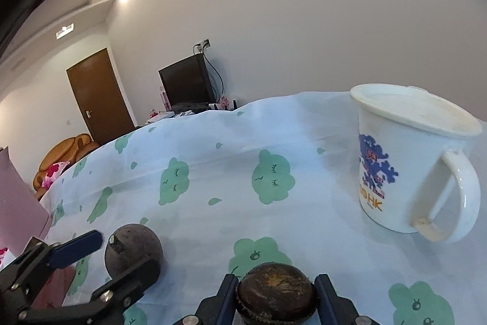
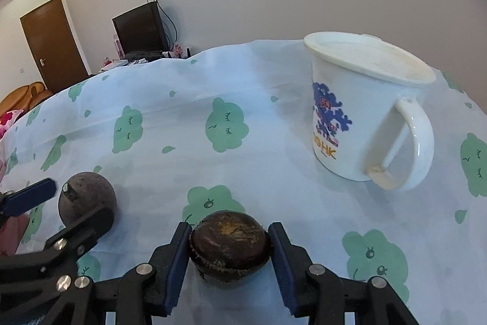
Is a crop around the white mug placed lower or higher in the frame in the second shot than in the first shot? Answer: higher
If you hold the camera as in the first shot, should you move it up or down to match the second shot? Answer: down
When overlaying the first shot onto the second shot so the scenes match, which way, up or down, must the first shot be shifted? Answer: up
